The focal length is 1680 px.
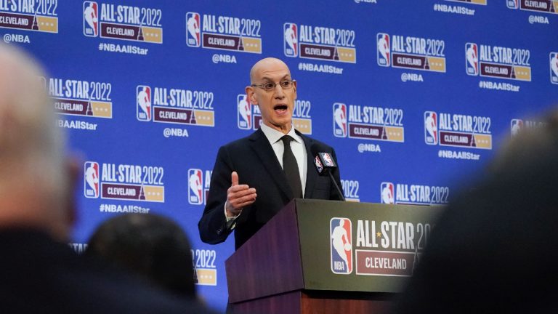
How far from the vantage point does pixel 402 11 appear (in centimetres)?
1337

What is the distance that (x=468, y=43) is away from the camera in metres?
13.7

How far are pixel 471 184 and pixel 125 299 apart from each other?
0.85ft

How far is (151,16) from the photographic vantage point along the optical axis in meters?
11.8

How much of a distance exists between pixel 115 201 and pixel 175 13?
1549mm

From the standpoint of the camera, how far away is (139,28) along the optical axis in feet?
38.4

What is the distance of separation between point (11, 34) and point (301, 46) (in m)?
2.37

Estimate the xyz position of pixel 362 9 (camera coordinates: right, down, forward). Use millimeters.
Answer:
(655, -1148, 13148)

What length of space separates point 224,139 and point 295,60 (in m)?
0.93

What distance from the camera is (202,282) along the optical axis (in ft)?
37.9

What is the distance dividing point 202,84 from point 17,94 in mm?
10586

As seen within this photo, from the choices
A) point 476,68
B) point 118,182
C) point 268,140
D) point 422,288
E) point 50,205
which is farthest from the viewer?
point 476,68

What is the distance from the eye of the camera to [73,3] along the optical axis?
450 inches

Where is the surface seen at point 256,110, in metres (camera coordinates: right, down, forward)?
(-0.16, -0.34, 12.17)

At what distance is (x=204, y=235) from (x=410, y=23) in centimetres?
712

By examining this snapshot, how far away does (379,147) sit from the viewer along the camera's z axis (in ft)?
42.1

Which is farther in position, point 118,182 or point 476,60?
point 476,60

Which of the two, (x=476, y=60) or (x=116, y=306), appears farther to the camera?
(x=476, y=60)

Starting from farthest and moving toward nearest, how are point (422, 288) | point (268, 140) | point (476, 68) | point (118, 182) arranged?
point (476, 68) → point (118, 182) → point (268, 140) → point (422, 288)

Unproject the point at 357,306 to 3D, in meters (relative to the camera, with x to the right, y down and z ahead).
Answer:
(0.22, 0.42, 4.71)

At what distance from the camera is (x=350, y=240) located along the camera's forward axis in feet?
15.5

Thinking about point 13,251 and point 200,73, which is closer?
point 13,251

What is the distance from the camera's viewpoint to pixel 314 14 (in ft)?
41.9
